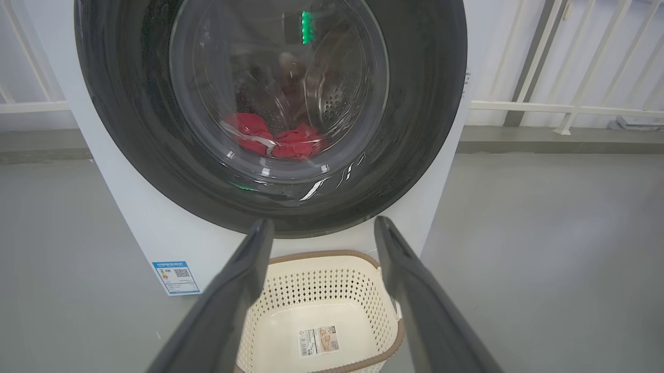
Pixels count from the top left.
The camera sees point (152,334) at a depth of 542mm.
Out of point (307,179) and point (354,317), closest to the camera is point (307,179).
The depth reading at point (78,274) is 651mm.
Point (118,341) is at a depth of 525mm.
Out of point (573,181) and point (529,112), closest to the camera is point (573,181).
